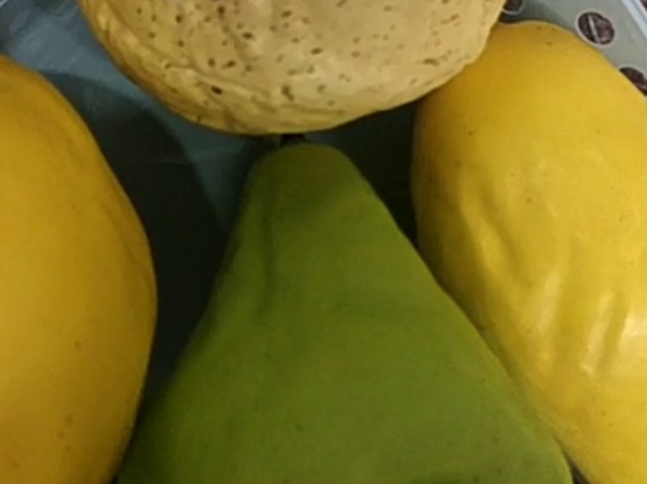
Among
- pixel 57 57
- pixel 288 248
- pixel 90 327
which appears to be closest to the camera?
pixel 90 327

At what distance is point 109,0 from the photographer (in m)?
0.072

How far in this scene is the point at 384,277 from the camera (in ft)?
0.264

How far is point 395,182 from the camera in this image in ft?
0.427

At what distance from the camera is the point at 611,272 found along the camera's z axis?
3.58 inches

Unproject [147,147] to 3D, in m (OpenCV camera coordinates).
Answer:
(-0.035, -0.019, 0.114)

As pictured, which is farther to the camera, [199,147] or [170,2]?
[199,147]

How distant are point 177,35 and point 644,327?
8.9cm

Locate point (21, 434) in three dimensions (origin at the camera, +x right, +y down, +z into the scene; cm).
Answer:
(-3.2, 2.1, 5.5)

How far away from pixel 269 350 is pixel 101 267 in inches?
0.91

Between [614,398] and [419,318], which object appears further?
[614,398]

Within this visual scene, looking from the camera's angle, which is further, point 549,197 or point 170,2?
point 549,197

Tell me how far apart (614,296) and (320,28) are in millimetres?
65

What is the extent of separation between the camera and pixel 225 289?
0.282 feet

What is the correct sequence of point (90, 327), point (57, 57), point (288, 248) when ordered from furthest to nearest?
point (57, 57), point (288, 248), point (90, 327)

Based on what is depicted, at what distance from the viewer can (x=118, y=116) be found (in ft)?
0.366

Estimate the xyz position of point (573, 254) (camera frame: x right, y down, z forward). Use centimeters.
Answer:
(4.1, 0.3, 9.1)

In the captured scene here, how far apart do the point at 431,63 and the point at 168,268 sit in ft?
0.224

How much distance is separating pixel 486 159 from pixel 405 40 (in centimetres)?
3.1

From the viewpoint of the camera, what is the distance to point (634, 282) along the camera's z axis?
9.2 centimetres

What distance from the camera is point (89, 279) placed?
0.065 m

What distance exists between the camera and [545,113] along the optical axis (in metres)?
0.092
